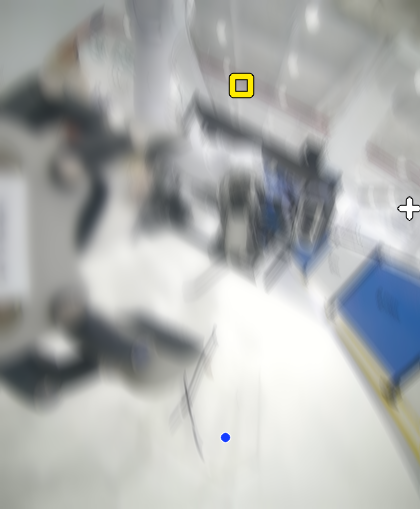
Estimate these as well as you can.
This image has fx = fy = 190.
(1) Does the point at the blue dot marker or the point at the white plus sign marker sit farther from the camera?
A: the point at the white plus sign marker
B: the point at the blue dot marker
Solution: A: the point at the white plus sign marker
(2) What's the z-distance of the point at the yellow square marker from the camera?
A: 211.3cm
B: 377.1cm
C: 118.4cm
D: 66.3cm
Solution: B: 377.1cm
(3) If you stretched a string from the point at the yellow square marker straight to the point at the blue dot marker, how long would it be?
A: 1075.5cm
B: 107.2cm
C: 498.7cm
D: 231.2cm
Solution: C: 498.7cm
